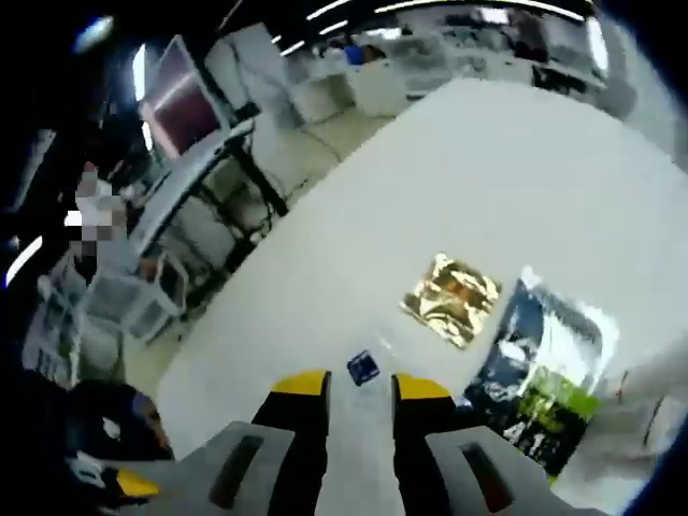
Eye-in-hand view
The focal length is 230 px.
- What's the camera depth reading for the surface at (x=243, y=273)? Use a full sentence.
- The surface at (x=243, y=273) sits 26.7 cm from the camera.
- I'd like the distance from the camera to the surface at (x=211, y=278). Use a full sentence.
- From the lens, the surface at (x=211, y=278) is about 144.0 cm away.
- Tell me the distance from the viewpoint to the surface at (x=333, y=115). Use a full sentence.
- By my estimate, the surface at (x=333, y=115) is 271.2 cm from the camera.
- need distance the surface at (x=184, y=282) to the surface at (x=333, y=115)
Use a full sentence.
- The surface at (x=184, y=282) and the surface at (x=333, y=115) sit about 290.3 cm from each other.
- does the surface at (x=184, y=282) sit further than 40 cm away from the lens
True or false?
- True
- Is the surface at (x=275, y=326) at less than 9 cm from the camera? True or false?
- False
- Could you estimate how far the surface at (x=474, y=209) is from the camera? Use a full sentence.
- In this image, the depth of the surface at (x=474, y=209) is roughly 19.8 cm.
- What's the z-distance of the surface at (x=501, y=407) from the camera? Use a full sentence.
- The surface at (x=501, y=407) lies at roughly 10.6 cm from the camera.
